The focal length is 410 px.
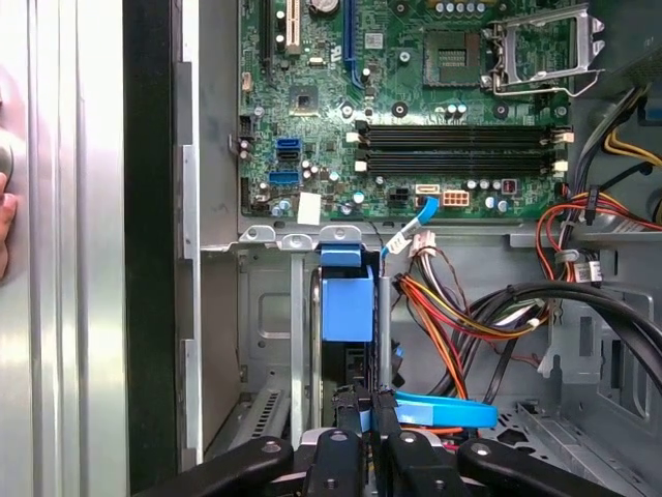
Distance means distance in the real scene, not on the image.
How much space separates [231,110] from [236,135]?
0.73 inches

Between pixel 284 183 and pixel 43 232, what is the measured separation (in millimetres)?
208

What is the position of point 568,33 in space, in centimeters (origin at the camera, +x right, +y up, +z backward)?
(17.1, 15.8, -29.0)

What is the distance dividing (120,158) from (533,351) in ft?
1.201

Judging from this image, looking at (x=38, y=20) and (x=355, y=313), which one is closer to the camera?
(x=355, y=313)

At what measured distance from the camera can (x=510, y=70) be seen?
0.294 metres

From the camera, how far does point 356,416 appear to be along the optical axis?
0.138 metres

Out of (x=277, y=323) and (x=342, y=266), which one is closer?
(x=342, y=266)

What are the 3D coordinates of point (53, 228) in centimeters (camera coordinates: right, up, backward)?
(-22.9, 2.1, -33.5)

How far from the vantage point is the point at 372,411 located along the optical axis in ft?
0.471

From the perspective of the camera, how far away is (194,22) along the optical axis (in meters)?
0.159

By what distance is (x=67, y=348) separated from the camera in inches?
13.28

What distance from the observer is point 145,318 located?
6.16 inches

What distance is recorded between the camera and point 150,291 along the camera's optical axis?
15.6cm

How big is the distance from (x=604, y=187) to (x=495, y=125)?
0.319 ft

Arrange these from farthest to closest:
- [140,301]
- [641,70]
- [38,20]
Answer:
[38,20], [641,70], [140,301]

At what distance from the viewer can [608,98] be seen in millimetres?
307
